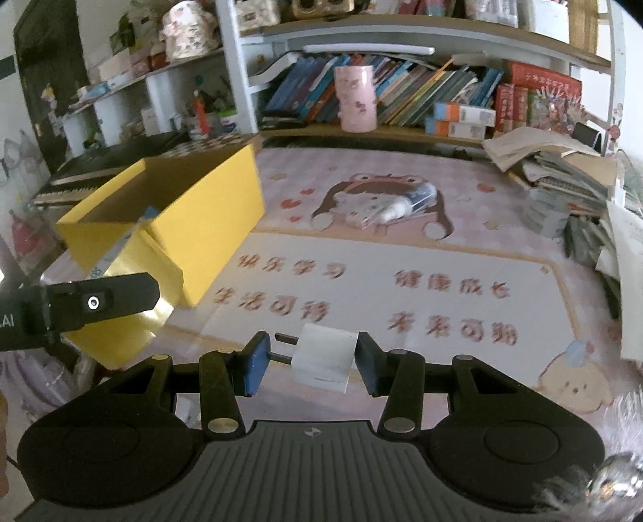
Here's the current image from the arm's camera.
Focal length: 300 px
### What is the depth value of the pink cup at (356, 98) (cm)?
60.1cm

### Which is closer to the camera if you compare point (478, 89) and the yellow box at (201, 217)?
the yellow box at (201, 217)

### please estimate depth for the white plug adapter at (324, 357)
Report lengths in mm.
120mm

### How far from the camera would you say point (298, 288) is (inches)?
13.3in

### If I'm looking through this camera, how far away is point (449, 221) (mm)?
406mm

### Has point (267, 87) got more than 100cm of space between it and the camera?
no

